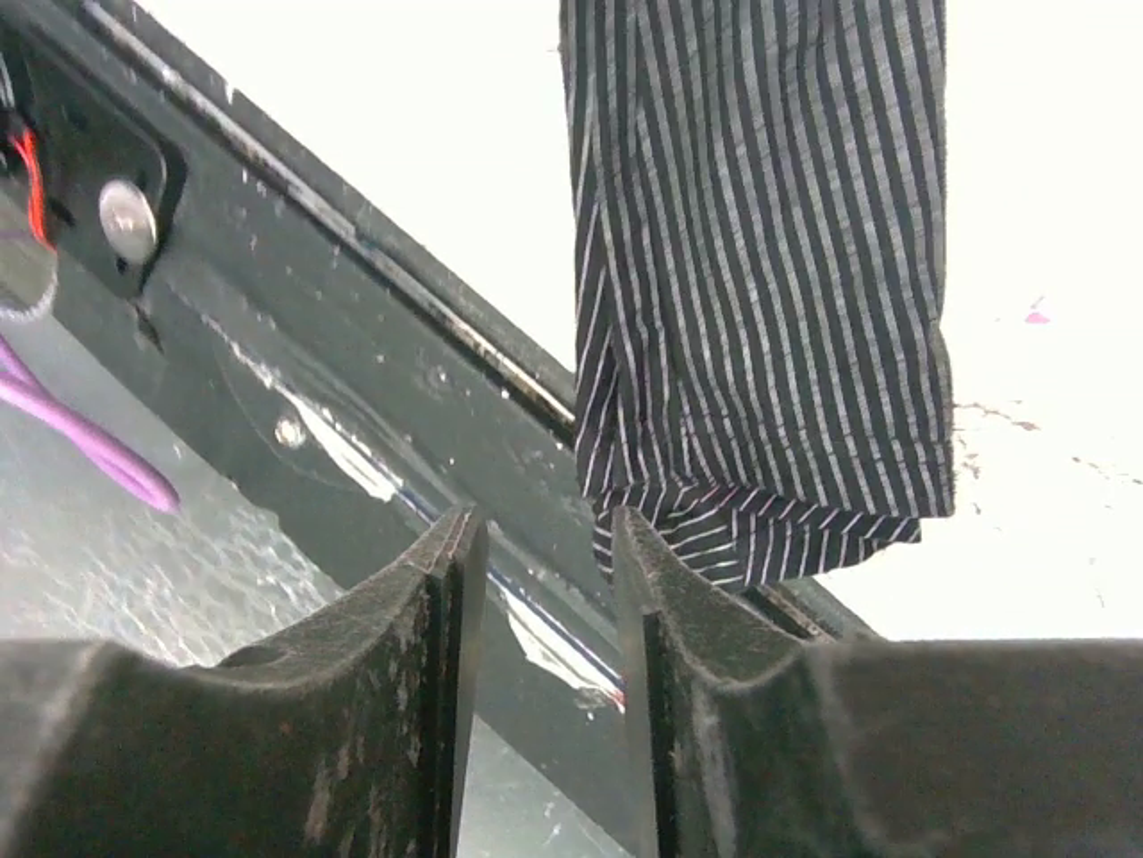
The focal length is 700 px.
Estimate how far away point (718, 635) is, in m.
0.08
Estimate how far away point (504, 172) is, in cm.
20.7
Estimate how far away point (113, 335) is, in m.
0.30
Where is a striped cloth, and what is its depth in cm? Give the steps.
Location: (763, 388)
Opposite edges: (577, 297), (941, 290)
Size in pixels = sqrt((941 - 577)**2 + (297 - 290)**2) = 364 px
Real size ~ 9.7 cm
Depth = focal length * real size / size in pixels = 700 * 9.7 / 364 = 18.7 cm
